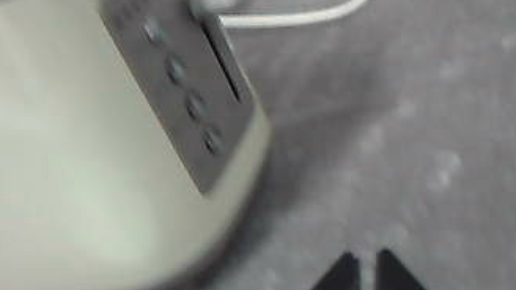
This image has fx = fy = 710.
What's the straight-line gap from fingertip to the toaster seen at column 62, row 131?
22.2 cm

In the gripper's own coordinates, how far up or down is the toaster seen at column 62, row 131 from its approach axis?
4.9 cm down

